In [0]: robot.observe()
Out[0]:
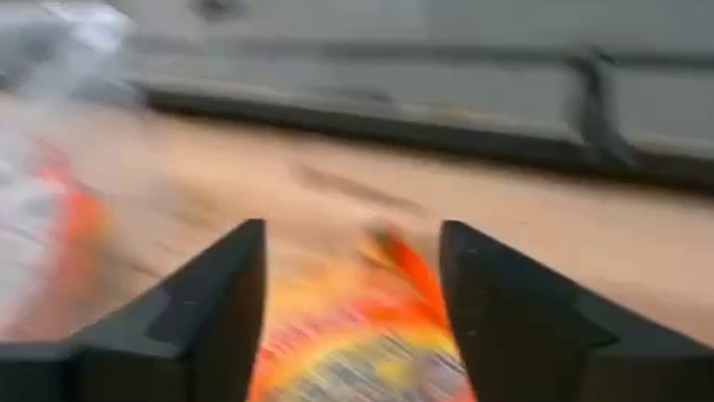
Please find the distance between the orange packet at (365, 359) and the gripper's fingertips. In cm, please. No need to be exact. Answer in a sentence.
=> The orange packet at (365, 359) lies roughly 13 cm from the fingertips.
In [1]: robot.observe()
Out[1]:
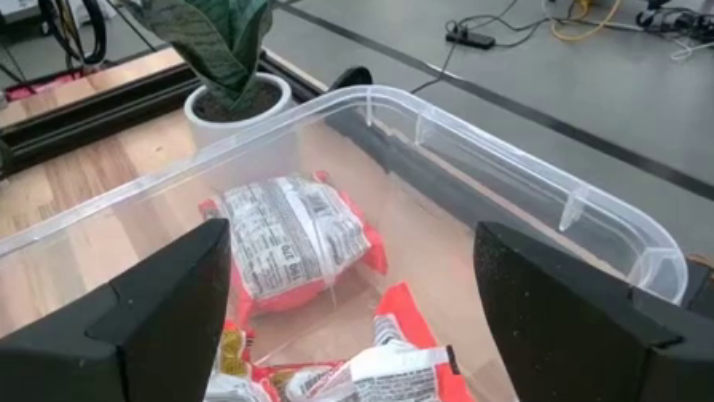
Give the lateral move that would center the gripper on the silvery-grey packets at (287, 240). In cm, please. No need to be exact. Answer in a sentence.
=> For the fingers to line up with the silvery-grey packets at (287, 240), the hand should shift 2 cm to the left.
